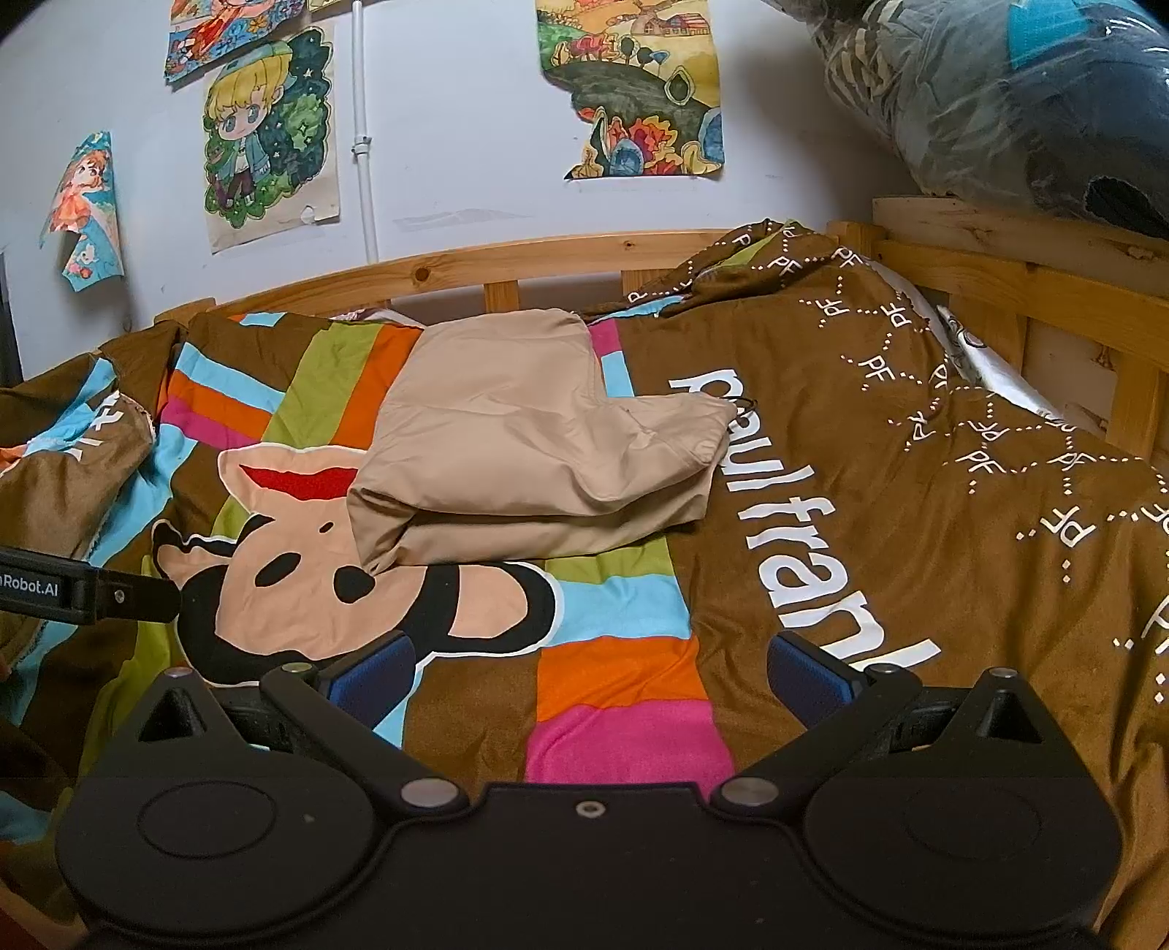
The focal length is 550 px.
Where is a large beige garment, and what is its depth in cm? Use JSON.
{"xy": [501, 453], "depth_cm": 36.4}
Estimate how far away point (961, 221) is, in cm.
49.3
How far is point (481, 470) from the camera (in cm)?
35.9
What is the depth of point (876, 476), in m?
0.375
